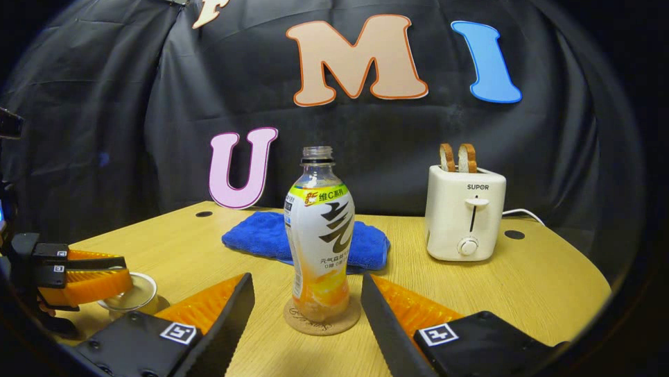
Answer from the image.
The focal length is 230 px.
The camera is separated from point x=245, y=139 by 680 mm.
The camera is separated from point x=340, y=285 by 199 mm.
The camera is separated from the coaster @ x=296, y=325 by 201 mm.
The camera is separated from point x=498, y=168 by 457 mm.
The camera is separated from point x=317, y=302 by 193 mm.
